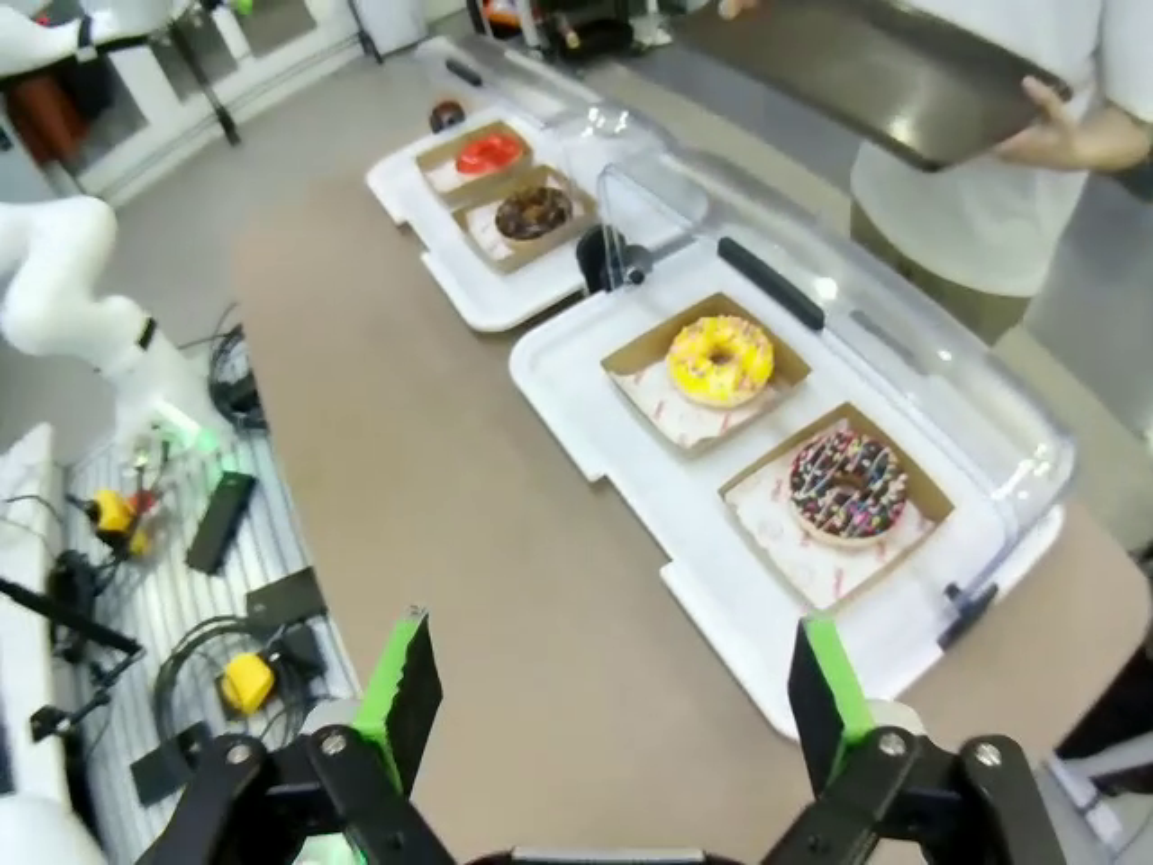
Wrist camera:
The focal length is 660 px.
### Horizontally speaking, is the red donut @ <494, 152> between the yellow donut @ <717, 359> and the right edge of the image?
no

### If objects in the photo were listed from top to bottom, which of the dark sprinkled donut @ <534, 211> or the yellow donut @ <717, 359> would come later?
the yellow donut

